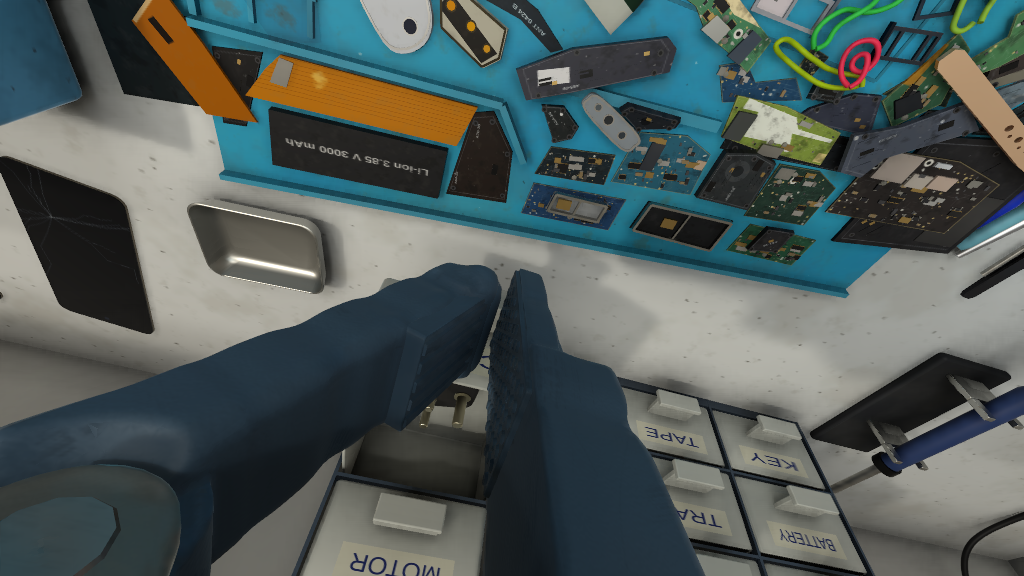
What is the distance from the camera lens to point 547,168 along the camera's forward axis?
8.88 inches

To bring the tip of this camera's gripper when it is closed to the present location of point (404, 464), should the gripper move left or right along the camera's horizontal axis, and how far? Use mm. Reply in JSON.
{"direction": "left", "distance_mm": 71}

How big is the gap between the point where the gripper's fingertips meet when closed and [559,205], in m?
0.11

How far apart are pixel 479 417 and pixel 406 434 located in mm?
60

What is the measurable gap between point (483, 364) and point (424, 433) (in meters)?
0.15

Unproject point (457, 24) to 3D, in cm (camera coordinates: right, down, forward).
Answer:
(-2.5, -12.0, 18.2)

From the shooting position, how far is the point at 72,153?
0.25m

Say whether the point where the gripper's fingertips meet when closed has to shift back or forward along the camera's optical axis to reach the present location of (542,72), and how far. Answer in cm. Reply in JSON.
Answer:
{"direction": "forward", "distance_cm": 4.4}

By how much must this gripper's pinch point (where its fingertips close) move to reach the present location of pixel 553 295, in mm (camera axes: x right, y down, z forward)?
(35, -1, 149)

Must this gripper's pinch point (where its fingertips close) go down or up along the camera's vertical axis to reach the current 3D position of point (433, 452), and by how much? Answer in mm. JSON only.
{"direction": "down", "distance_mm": 114}

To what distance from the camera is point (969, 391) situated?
11.53 inches

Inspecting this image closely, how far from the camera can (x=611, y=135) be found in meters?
0.21

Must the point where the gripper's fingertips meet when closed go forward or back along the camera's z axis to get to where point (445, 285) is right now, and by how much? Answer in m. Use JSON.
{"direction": "back", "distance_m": 0.034}

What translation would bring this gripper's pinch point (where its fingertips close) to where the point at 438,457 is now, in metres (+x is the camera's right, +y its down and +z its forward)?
(-0.049, 0.117, 0.148)

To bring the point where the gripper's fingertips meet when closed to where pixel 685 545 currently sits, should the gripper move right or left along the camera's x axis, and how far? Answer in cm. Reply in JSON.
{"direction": "right", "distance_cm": 2.7}

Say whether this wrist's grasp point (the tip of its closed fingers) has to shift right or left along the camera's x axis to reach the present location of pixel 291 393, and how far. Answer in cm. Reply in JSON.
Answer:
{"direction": "left", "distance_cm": 3.0}

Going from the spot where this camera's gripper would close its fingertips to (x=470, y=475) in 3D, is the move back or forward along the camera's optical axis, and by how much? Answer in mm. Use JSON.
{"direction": "forward", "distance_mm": 145}

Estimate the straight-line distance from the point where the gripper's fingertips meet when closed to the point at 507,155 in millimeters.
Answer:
111

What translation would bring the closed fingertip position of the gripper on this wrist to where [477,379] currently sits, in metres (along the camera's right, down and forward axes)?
(-0.011, 0.033, 0.030)

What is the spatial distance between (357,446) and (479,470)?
3.46 inches
